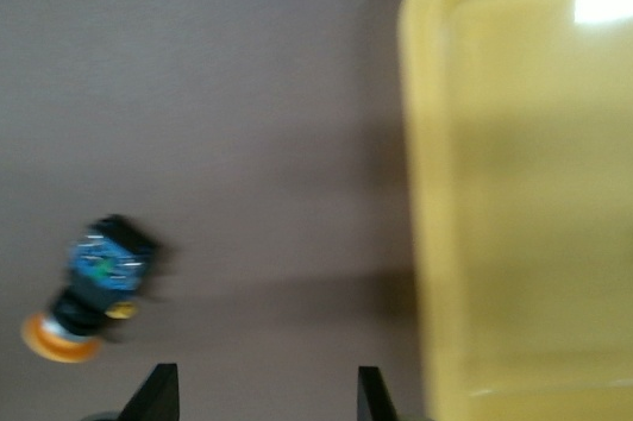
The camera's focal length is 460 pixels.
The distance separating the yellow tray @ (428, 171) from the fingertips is 12 cm.
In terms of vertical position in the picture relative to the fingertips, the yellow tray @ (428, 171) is further up.
